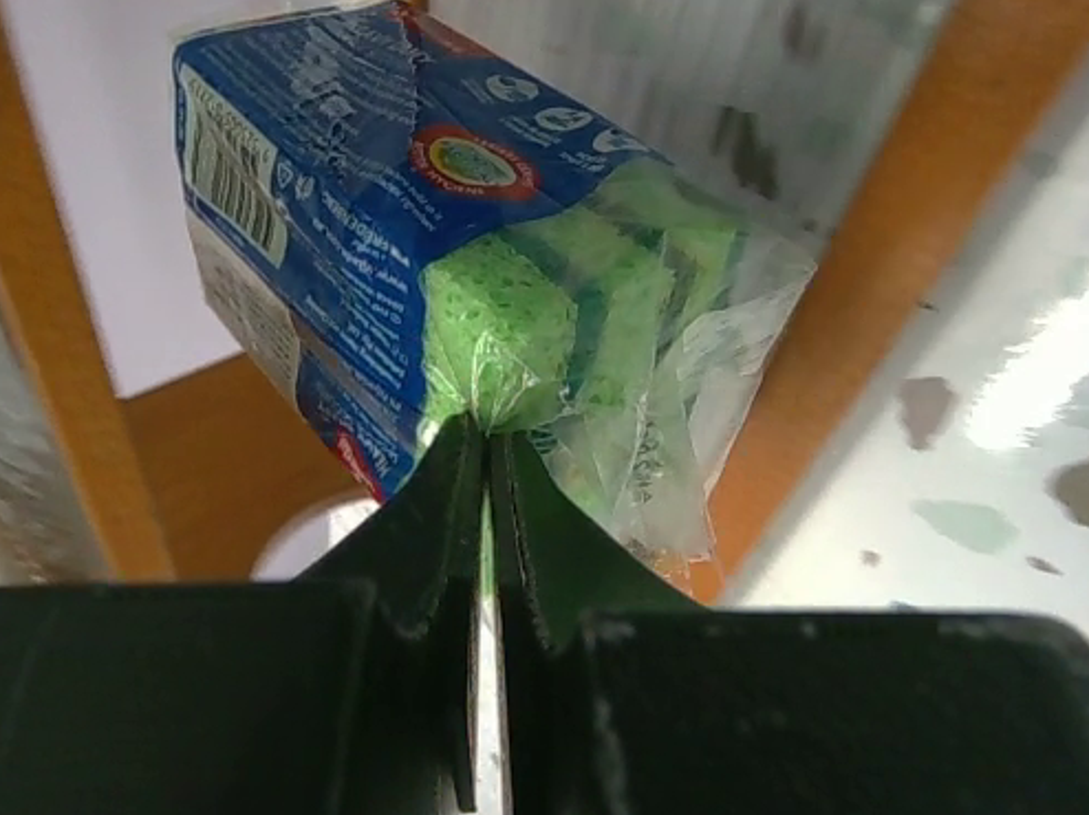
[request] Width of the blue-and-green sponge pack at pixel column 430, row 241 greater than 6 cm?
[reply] yes
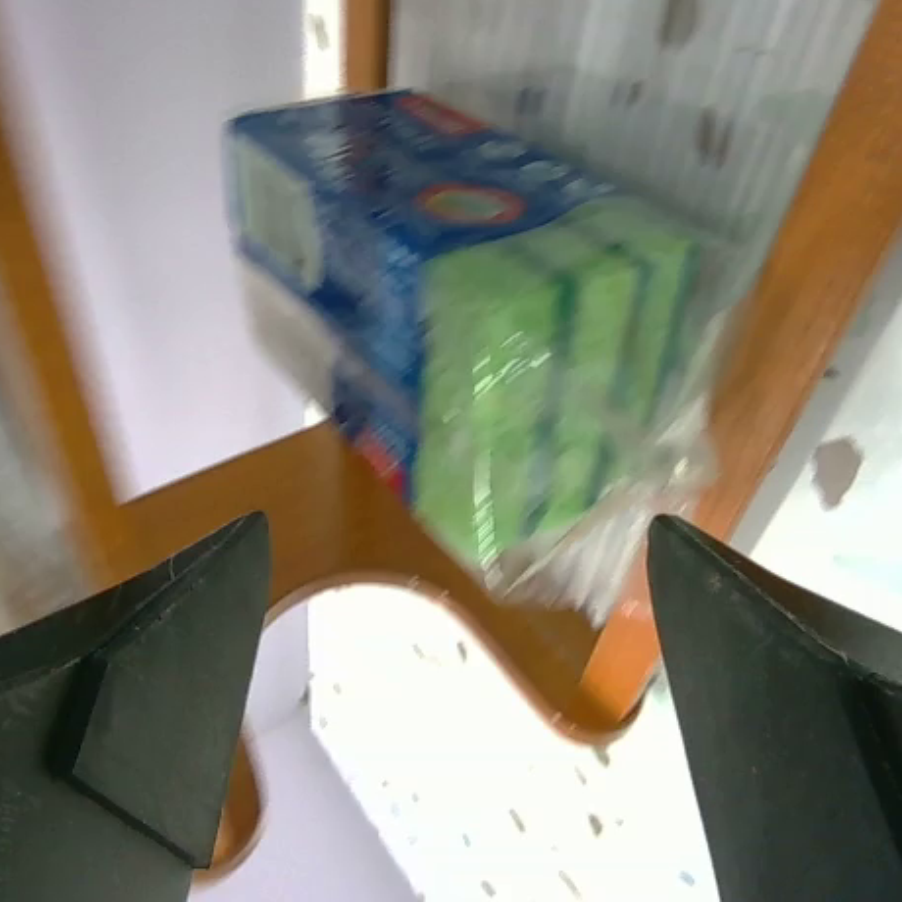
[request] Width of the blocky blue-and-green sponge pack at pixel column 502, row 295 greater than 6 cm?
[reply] yes
